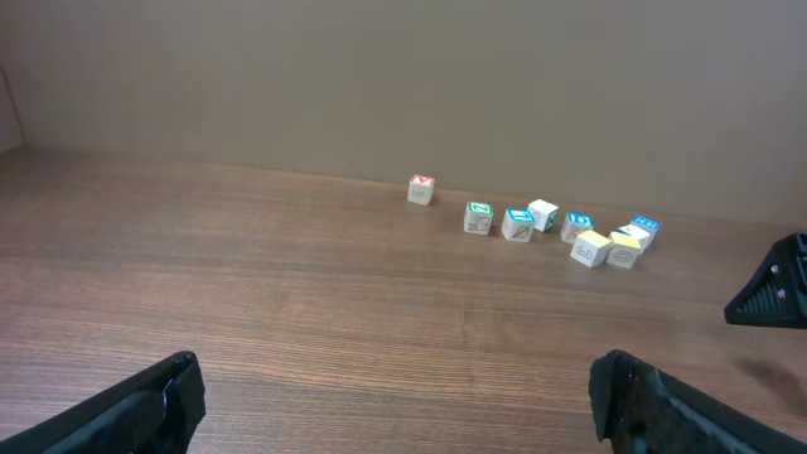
What's the along-axis gap between the gripper tips and the cube at pixel (593, 245)? Use metres. -> 0.346
need to line the fingers up with the cube at pixel (593, 245), which way, left or right? -> right
